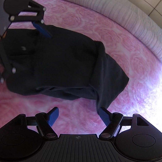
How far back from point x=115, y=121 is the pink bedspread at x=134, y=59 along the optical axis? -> 309 mm
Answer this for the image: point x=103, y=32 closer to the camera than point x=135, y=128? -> no
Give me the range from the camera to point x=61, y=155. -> 37 mm
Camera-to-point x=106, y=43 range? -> 360 mm
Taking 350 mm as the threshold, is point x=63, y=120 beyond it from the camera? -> no
